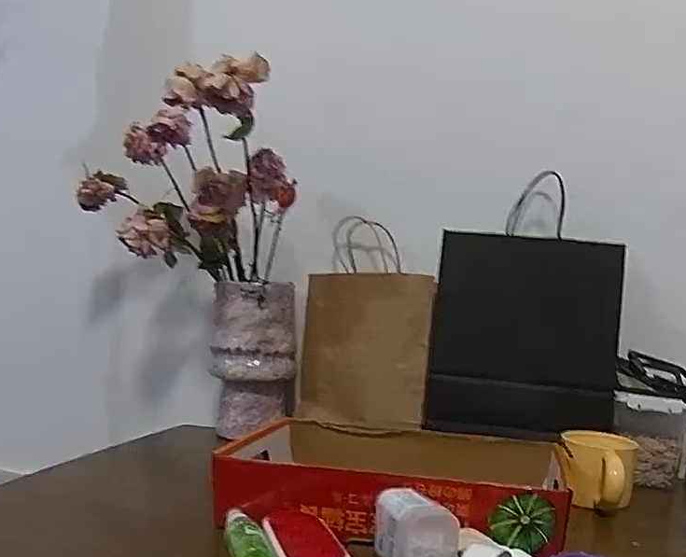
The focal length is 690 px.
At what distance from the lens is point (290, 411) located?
1.084 m

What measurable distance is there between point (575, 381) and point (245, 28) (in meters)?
0.828

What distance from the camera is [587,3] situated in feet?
3.317

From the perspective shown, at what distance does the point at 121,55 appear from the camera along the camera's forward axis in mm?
1282

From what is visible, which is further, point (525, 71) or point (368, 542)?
point (525, 71)

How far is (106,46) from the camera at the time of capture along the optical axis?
4.253 feet

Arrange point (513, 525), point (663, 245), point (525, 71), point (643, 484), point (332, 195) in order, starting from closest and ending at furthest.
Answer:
point (513, 525)
point (643, 484)
point (663, 245)
point (525, 71)
point (332, 195)

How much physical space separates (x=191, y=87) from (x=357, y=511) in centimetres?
65.4

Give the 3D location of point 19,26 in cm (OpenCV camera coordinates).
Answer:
(-72.8, -60.5, 138.6)

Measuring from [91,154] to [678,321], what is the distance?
107.9 cm

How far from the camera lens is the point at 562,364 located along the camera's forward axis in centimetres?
88.5

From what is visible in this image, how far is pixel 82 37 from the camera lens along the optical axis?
1.319 metres

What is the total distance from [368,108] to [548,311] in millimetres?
449

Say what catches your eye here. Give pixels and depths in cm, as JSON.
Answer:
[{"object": "white bottle", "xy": [415, 532], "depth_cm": 49.4}, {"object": "yellow cup", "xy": [598, 469], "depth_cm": 73.0}, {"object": "brown bag", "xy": [364, 347], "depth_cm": 102.4}, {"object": "red cardboard box", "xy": [271, 485], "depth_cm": 61.1}, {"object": "green bottle", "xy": [250, 546], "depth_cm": 50.3}, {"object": "black bag", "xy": [524, 333], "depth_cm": 90.7}]

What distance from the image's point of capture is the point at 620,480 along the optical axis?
69.2 centimetres

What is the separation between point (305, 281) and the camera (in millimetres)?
1127

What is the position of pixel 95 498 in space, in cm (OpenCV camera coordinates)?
(-27.5, 22.6, 70.0)

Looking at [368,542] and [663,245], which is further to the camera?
[663,245]
